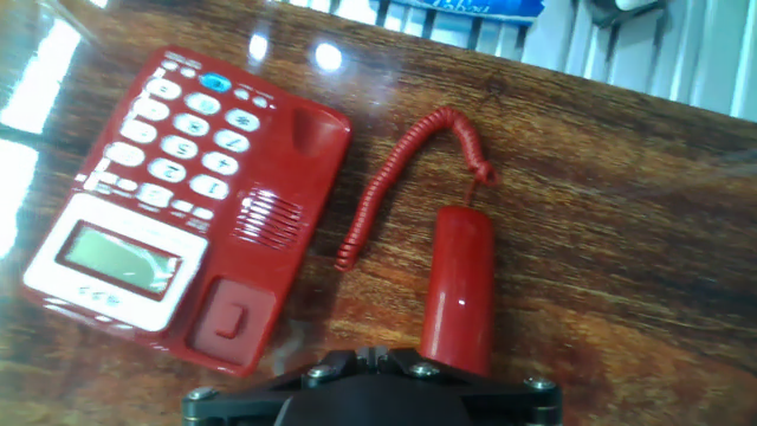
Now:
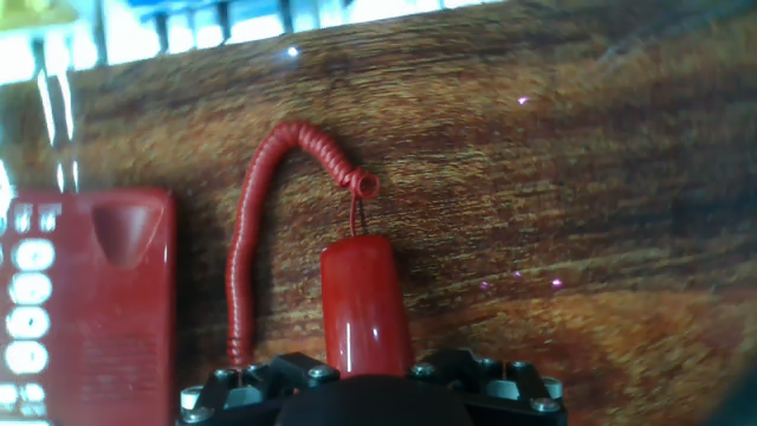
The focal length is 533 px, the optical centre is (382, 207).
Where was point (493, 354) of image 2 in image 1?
[526, 339]
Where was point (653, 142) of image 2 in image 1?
[692, 231]
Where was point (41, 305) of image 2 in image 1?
[236, 156]
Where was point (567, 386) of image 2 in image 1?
[568, 384]
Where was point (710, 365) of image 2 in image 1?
[672, 410]
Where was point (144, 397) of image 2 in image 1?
[285, 256]
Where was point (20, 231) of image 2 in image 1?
[238, 99]
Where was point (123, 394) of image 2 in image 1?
[271, 248]
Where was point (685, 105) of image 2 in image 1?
[722, 214]
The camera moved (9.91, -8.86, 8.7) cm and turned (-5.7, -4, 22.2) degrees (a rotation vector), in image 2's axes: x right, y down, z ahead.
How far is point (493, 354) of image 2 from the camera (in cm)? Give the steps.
In image 1: (526, 339)
Lens distortion: small
Corrected for the turn = (526, 339) rotated by (5.7, 4, -22.2) degrees = (593, 216)
Disparity in y = 216 - 354 = -138 px
Pixels from centre = 216 - 207 = 9 px
Depth = (focal length × move down - pixels from centre × move ahead) / disparity = (533 × (-8.86) - 9 × 8.7) / (-138) = (-4722.38 - 78.3) / (-138) = -4800.68 / (-138) = 34.8 cm
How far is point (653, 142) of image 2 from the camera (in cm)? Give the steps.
In image 1: (692, 231)
Lens distortion: small
Corrected for the turn = (692, 231) rotated by (5.7, 4, -22.2) degrees = (722, 46)
Disparity in y = 46 - 142 = -96 px
Pixels from centre = 46 - 207 = -161 px
Depth = (focal length × move down - pixels from centre × move ahead) / disparity = (533 × (-8.86) - (-161) × 8.7) / (-96) = (-4722.38 - (-1400.7)) / (-96) = -3321.68 / (-96) = 34.6 cm
